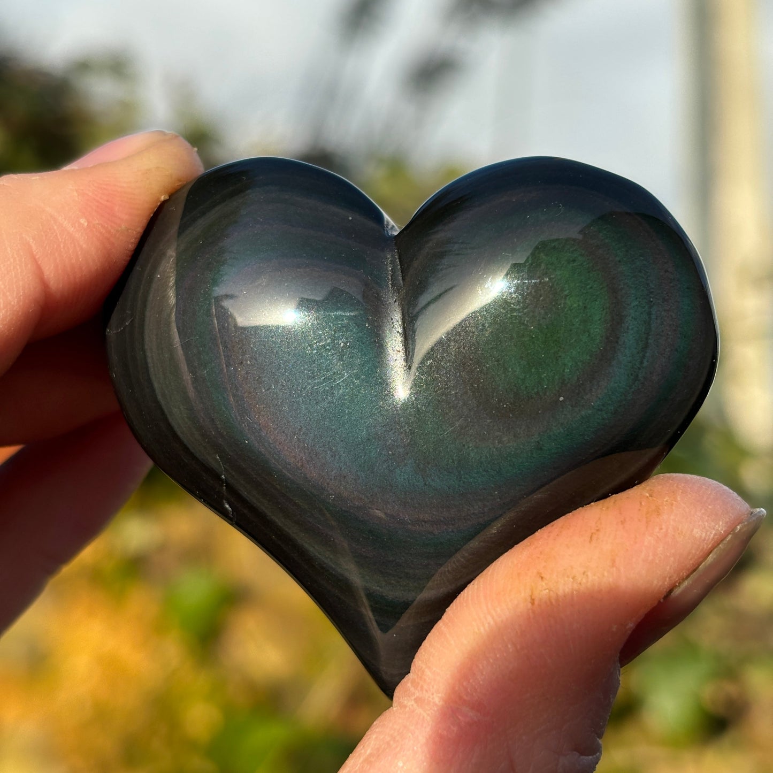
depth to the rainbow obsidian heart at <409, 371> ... 0.108 meters
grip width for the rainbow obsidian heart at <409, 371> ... 0.052 meters
